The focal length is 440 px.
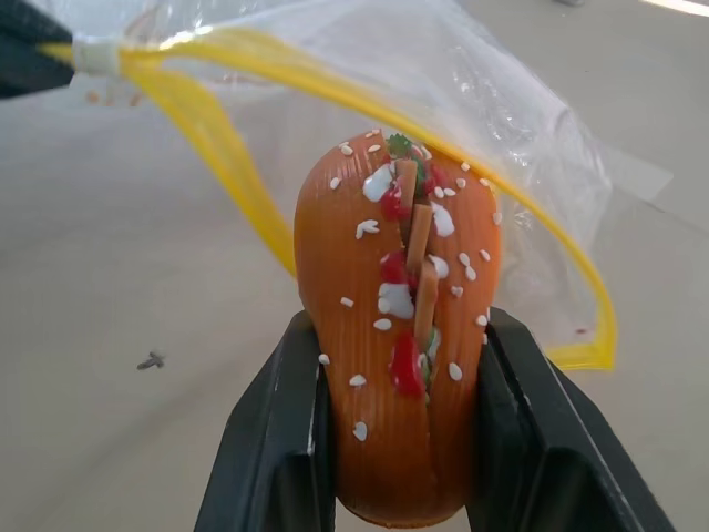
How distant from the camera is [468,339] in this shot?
6.5 cm

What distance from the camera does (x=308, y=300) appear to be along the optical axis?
0.072 metres

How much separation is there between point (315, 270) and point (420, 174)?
0.024 metres

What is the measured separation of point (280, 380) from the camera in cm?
6.3

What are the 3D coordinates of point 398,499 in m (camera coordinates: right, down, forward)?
(0.007, 0.033, 0.062)

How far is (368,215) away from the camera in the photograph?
6.8cm

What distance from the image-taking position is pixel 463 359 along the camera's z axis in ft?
0.210

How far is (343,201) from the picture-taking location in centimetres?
7.1

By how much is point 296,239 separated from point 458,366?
3.5 centimetres

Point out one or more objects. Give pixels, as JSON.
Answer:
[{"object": "clear plastic bag", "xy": [466, 100]}]

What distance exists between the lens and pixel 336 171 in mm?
75

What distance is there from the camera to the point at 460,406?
0.063m

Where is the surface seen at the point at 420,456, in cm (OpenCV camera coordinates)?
(1.0, 2.6, 6.1)

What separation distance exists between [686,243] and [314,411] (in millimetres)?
221
